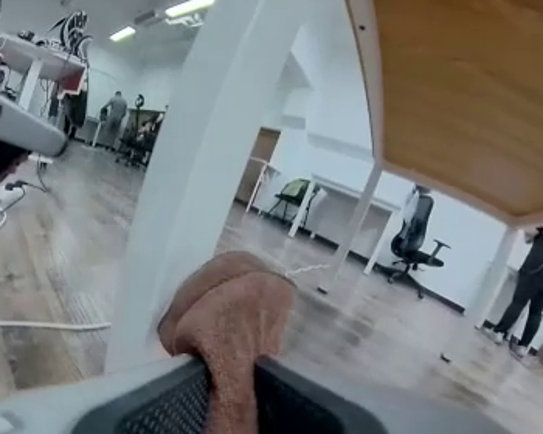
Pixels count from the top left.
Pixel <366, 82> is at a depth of 1.9 ft.
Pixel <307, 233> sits 11.6 ft from the camera.
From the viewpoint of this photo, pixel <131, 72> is 14.6 ft away.
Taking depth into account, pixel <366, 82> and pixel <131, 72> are 19.8 ft apart.
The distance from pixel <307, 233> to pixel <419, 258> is 5.3 ft.
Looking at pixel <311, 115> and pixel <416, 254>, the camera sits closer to pixel <416, 254>.
